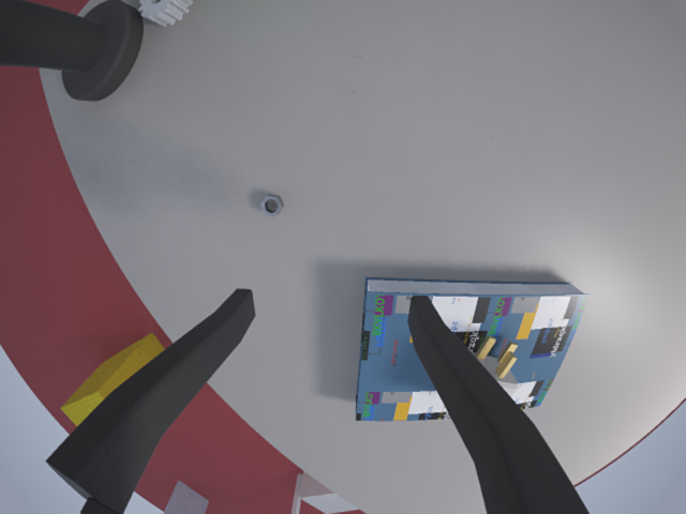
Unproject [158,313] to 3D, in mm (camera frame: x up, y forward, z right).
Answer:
(-51, 226, -166)

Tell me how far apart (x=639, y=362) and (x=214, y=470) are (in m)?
2.709

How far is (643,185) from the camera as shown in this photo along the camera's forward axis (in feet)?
0.544

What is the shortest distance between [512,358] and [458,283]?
6.7cm

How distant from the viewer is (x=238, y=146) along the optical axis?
0.177 metres

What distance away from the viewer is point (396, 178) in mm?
182

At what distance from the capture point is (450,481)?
1.004 feet

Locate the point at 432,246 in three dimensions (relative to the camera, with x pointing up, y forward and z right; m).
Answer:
(0.007, 0.196, 0.061)

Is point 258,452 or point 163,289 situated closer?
point 163,289

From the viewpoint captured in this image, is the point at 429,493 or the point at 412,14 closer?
the point at 412,14

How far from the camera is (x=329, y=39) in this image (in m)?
0.152

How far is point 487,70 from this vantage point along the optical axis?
153mm

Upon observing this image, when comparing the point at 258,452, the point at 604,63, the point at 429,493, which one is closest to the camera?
the point at 604,63

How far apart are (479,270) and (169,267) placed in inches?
9.44

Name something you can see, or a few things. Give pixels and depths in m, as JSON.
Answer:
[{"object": "book", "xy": [473, 319], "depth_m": 0.188}, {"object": "gear", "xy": [164, 10], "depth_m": 0.123}, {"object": "nut", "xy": [267, 209], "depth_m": 0.188}]

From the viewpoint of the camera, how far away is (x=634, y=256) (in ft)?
0.621

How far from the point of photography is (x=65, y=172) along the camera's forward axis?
1052 mm

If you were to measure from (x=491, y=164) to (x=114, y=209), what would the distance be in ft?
0.966
